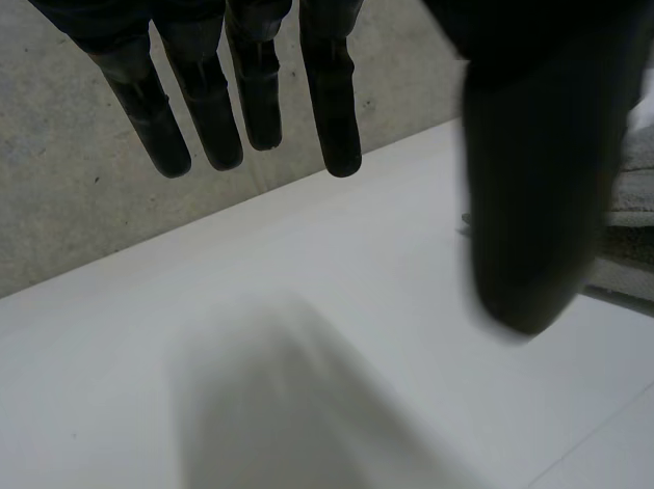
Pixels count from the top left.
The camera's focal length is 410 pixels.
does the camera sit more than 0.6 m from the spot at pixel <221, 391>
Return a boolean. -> False
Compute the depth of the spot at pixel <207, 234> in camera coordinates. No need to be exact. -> Roughly 54 cm
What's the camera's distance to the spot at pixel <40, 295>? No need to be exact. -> Roughly 49 cm
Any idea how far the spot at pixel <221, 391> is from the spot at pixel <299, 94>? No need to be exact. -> Roughly 48 cm
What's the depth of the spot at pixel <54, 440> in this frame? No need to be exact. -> Roughly 27 cm
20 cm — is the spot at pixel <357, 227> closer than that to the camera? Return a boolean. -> False
